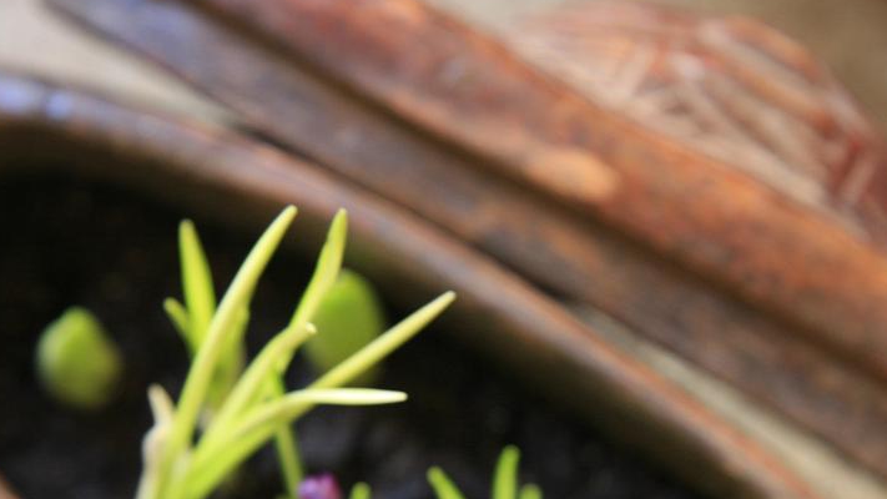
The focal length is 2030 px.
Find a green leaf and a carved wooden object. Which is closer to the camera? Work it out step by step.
Green leaf: at (223, 328), depth ~ 38.4 cm
Carved wooden object: at (736, 107), depth ~ 54.3 cm
Depths: 38.4 < 54.3
Answer: green leaf
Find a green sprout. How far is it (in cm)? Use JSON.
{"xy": [235, 397], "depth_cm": 40.5}
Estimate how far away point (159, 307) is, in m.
0.51
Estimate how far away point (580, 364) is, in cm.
45.6
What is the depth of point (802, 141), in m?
0.54
